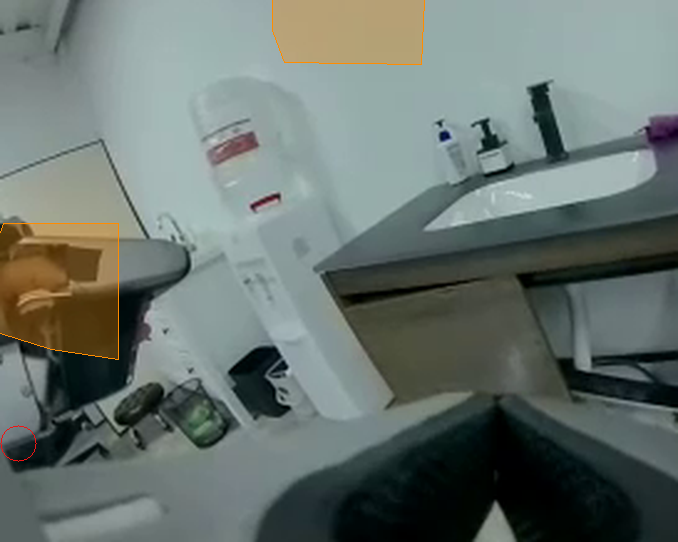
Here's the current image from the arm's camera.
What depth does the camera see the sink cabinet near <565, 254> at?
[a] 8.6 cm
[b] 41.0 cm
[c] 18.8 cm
[b] 41.0 cm
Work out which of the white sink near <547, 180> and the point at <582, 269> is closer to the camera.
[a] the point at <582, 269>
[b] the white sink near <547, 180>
[a] the point at <582, 269>
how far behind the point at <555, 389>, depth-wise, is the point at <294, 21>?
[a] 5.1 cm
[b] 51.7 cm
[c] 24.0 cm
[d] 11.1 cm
[b] 51.7 cm
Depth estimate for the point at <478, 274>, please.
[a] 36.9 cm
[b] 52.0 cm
[b] 52.0 cm
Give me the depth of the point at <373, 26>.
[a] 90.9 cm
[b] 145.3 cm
[a] 90.9 cm
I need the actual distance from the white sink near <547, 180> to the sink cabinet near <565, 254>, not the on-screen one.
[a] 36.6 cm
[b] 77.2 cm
[a] 36.6 cm
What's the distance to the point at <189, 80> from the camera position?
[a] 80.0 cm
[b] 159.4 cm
[b] 159.4 cm
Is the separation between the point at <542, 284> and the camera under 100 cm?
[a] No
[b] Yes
[b] Yes
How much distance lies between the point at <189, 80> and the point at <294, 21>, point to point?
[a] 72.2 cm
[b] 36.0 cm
[a] 72.2 cm
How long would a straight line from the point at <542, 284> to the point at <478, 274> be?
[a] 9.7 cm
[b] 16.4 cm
[a] 9.7 cm
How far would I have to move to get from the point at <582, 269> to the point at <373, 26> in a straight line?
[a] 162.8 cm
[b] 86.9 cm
[b] 86.9 cm
